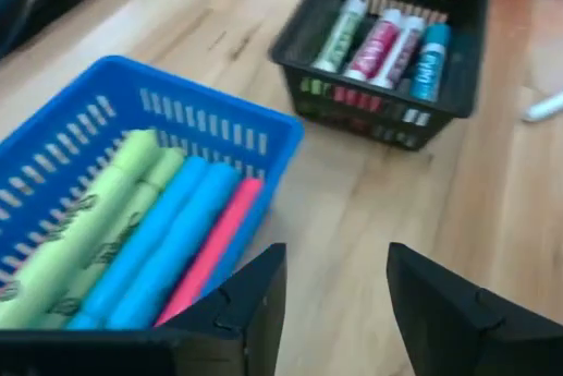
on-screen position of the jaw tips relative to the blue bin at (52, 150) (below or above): below
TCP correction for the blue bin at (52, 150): 13.0 centimetres left and 2.1 centimetres up
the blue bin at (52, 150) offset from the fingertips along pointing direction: 6.6 centimetres
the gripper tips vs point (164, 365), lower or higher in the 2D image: higher
